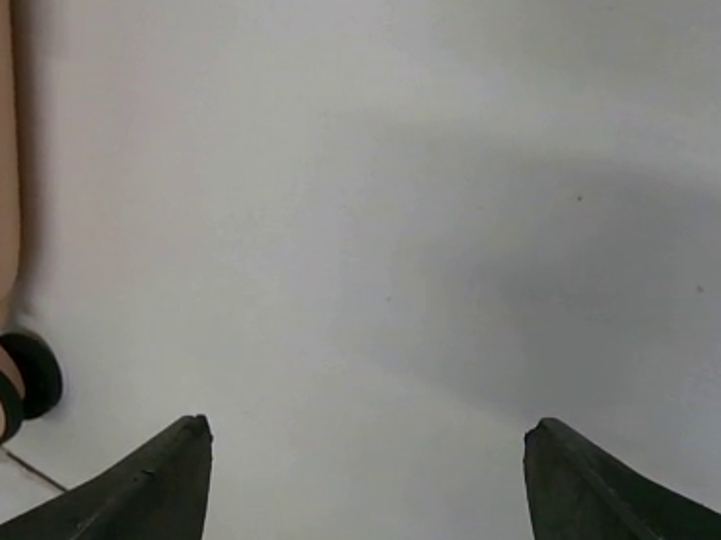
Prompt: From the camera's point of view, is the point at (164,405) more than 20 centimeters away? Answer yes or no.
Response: Yes.

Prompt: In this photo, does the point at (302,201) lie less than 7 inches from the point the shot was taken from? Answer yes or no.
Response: No.

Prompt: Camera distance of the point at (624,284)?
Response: 25.2 centimeters.

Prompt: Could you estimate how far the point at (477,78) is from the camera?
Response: 26.7 centimeters.

